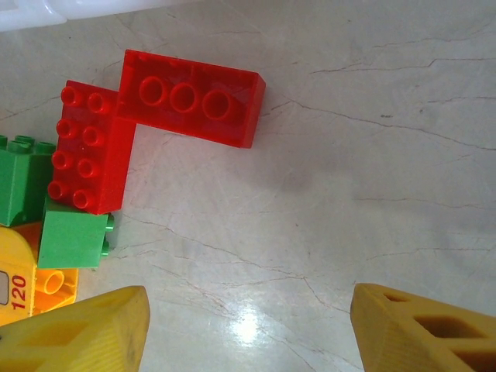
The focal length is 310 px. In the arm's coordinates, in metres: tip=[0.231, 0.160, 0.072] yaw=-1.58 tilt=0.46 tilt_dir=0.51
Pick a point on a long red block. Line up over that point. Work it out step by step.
Long red block: at (194, 97)
Where the gripper would land: (278, 249)
Error right in the image: about -0.035 m
Error up in the image: about 0.073 m
Image right, in the arm's axes = (cos(yaw), sin(yaw)) = (cos(-1.58), sin(-1.58)) = (-0.009, -1.000)
Image up, in the arm's axes = (-sin(yaw), cos(yaw)) = (1.000, -0.009)
Move = error right * image right + error up * image up = -0.035 * (-0.009, -1.000) + 0.073 * (1.000, -0.009) = (0.073, 0.034) m
New position = tip + move = (0.231, 0.160) + (0.073, 0.034) = (0.304, 0.194) m
Length of the move = sqrt(0.073^2 + 0.034^2) = 0.081 m
Lined up before moving (within 0.02 m)? 0.081 >= 0.02, so no
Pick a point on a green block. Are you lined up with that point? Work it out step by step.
Green block: at (74, 240)
Where the gripper would land: (278, 249)
Error right in the image: about -0.103 m
Error up in the image: about 0.004 m
Image right, in the arm's axes = (cos(yaw), sin(yaw)) = (cos(-1.58), sin(-1.58)) = (-0.009, -1.000)
Image up, in the arm's axes = (-sin(yaw), cos(yaw)) = (1.000, -0.009)
Move = error right * image right + error up * image up = -0.103 * (-0.009, -1.000) + 0.004 * (1.000, -0.009) = (0.005, 0.103) m
New position = tip + move = (0.231, 0.160) + (0.005, 0.103) = (0.236, 0.263) m
Length of the move = sqrt(0.005^2 + 0.103^2) = 0.103 m
Lined up (within 0.02 m)? 0.103 >= 0.02, so no
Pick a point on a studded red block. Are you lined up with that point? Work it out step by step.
Studded red block: at (85, 147)
Where the gripper would land: (278, 249)
Error right in the image: about -0.093 m
Error up in the image: about 0.052 m
Image right, in the arm's axes = (cos(yaw), sin(yaw)) = (cos(-1.58), sin(-1.58)) = (-0.009, -1.000)
Image up, in the arm's axes = (-sin(yaw), cos(yaw)) = (1.000, -0.009)
Move = error right * image right + error up * image up = -0.093 * (-0.009, -1.000) + 0.052 * (1.000, -0.009) = (0.053, 0.093) m
New position = tip + move = (0.231, 0.160) + (0.053, 0.093) = (0.284, 0.253) m
Length of the move = sqrt(0.053^2 + 0.093^2) = 0.107 m
Lined up (within 0.02 m)? 0.107 >= 0.02, so no
